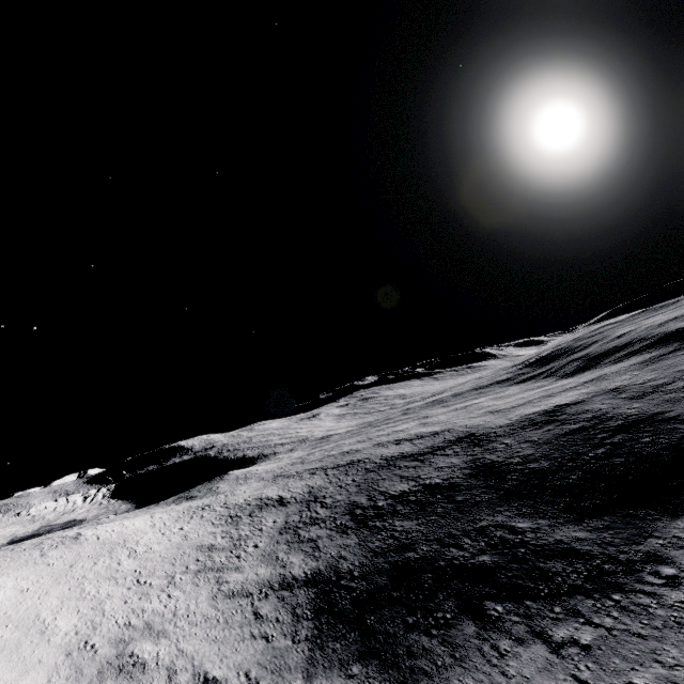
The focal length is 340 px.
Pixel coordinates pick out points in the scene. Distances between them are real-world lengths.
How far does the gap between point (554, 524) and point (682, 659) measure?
57.1ft

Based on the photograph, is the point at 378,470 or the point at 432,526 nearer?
the point at 432,526

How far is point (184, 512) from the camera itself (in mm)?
74375

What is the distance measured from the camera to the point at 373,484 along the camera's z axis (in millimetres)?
66125

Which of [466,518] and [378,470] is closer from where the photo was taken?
[466,518]

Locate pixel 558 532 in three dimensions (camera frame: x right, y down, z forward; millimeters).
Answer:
(21773, 19192, 34406)

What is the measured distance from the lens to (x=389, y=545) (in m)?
44.5

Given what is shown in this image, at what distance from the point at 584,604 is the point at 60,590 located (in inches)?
2304

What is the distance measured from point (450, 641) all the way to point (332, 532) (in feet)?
89.0

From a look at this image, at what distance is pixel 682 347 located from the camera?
7456 cm

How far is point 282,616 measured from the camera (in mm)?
37562

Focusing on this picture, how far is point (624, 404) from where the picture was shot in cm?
5534

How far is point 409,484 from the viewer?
199 ft

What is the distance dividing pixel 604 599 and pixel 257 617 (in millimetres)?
33573

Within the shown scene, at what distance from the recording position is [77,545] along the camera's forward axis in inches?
2192

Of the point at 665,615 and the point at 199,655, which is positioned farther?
the point at 199,655

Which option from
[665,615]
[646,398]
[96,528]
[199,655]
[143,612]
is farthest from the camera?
[96,528]

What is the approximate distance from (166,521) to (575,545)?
7015 centimetres

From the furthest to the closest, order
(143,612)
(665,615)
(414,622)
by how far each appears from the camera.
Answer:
(143,612)
(414,622)
(665,615)

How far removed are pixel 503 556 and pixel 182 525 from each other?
58.5 m

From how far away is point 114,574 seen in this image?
48.5 meters

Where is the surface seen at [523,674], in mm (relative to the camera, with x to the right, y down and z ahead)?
(11835, 21750, 22344)

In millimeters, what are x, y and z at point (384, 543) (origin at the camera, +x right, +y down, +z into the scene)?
(5597, 26710, 45344)
